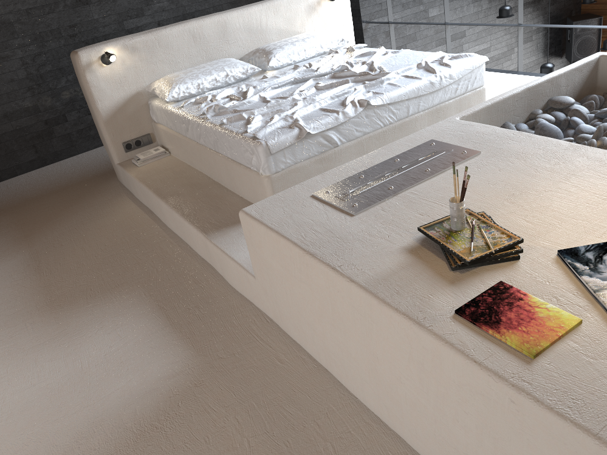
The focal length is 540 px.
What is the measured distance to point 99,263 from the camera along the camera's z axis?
3.40 meters

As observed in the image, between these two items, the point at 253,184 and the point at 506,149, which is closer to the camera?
the point at 506,149

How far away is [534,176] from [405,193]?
19.6 inches

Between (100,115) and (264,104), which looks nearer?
(264,104)

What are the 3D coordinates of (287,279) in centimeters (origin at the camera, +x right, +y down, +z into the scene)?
(-6, 21, 216)

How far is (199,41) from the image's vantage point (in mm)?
4521

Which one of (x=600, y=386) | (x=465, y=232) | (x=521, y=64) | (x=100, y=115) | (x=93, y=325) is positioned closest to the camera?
(x=600, y=386)

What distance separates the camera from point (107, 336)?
106 inches

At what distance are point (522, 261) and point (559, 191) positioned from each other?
0.49m

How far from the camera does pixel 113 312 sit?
288 centimetres

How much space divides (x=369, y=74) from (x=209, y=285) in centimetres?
185

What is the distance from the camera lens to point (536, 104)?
3131 millimetres

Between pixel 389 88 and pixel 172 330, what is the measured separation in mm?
1938

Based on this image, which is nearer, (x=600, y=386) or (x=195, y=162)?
(x=600, y=386)

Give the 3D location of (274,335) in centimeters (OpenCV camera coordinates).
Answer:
(-13, 49, 246)

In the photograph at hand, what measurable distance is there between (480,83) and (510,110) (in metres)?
0.72

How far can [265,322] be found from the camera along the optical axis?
2.56 meters

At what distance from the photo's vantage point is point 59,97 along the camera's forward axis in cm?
539

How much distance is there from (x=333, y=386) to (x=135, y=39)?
3325 millimetres

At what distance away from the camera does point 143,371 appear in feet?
7.91

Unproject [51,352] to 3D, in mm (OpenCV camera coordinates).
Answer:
(-1252, 618, 2669)

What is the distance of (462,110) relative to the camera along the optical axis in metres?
3.64

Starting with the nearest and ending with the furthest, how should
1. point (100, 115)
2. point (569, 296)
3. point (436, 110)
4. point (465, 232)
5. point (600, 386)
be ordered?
point (600, 386) → point (569, 296) → point (465, 232) → point (436, 110) → point (100, 115)
